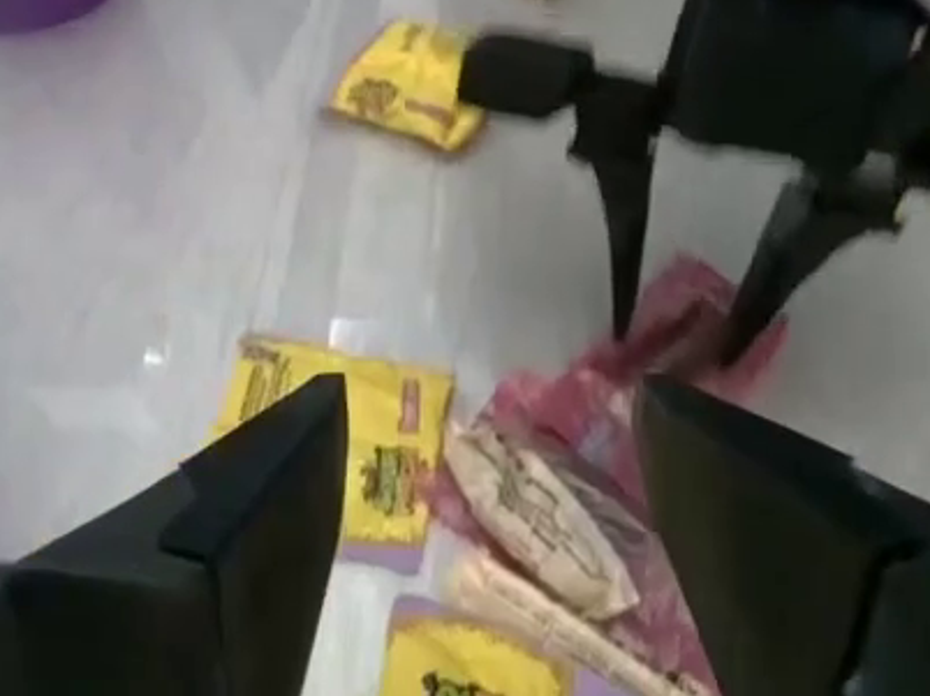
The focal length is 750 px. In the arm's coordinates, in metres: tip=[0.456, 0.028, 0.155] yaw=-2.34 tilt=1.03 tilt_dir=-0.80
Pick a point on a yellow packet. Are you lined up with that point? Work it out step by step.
Yellow packet: pixel (399, 84)
Spot straight below the gripper: (441, 651)
Error right in the picture ~ -0.018 m
Error up in the picture ~ 0.250 m
Picture right, in the arm's axes = (cos(yaw), sin(yaw)) = (cos(-2.34), sin(-2.34)) = (-0.696, -0.718)
Picture up, in the arm's axes = (-sin(yaw), cos(yaw)) = (0.718, -0.696)
Move = error right * picture right + error up * picture up = -0.018 * (-0.696, -0.718) + 0.250 * (0.718, -0.696) = (0.192, -0.161) m
Goal = tip + move = (0.456, 0.028) + (0.192, -0.161) = (0.648, -0.133) m
Distance to move = sqrt(0.192**2 + (-0.161)**2) = 0.251 m
Lined up (within 0.02 m)? 0.251 >= 0.02, so no
